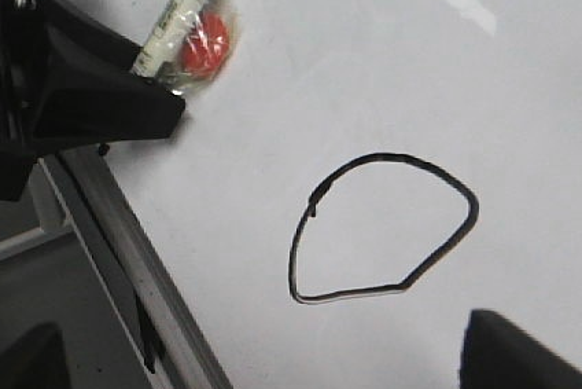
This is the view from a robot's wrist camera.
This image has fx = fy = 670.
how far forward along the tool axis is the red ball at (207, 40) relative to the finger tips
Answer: Close to 19.8 cm.
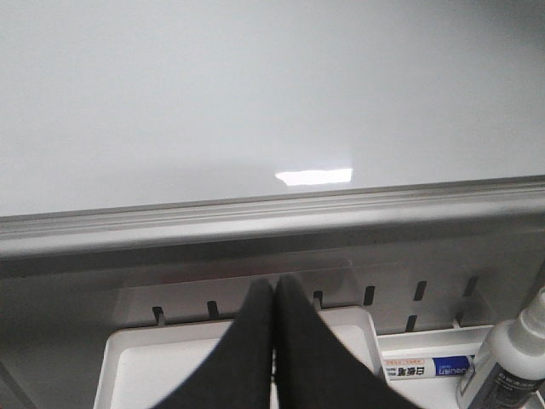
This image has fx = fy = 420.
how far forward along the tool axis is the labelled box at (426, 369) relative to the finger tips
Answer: Close to 17.1 cm.
